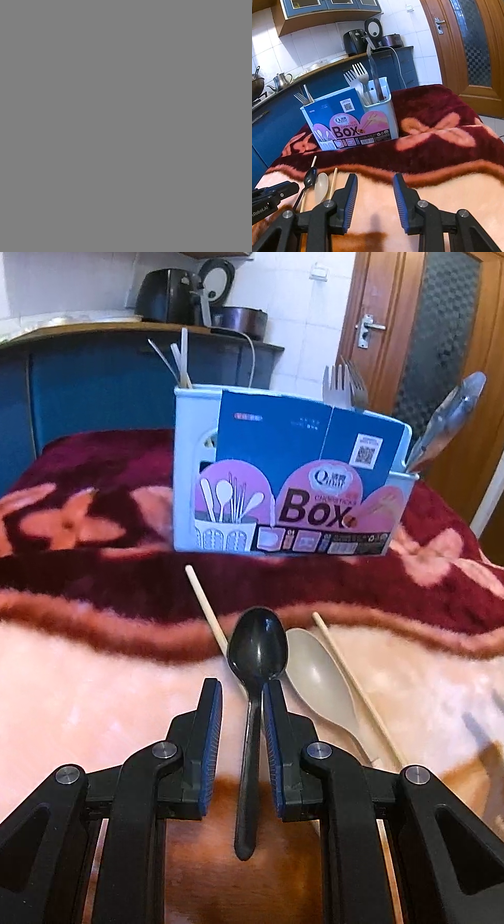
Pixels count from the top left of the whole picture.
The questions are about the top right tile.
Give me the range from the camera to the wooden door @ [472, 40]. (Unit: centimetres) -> 89.7 cm.
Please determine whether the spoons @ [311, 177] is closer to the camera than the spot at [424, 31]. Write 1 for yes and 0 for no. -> 1
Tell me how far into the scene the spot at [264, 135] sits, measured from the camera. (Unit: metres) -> Depth: 0.532 m.
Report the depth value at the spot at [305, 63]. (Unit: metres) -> 1.078 m.
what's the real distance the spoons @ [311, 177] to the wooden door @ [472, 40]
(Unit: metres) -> They're about 1.507 m apart.
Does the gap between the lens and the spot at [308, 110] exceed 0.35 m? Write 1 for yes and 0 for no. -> 0
